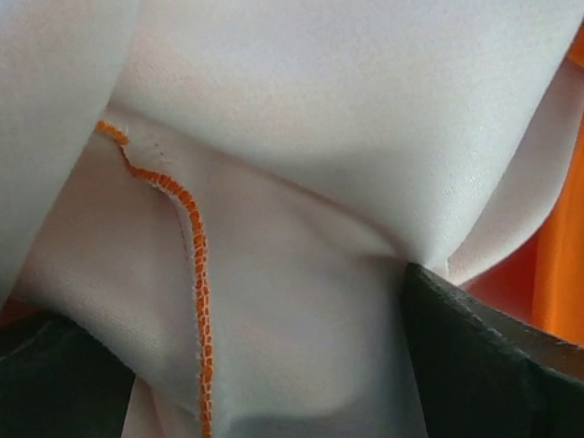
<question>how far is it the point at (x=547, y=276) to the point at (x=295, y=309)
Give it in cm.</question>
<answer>9.4 cm</answer>
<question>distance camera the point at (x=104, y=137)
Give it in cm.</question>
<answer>11.2 cm</answer>
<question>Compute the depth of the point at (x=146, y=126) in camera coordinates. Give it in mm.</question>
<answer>113 mm</answer>
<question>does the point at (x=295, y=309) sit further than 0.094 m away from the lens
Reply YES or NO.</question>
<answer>YES</answer>
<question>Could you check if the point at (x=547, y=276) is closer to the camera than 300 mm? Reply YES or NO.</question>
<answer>YES</answer>
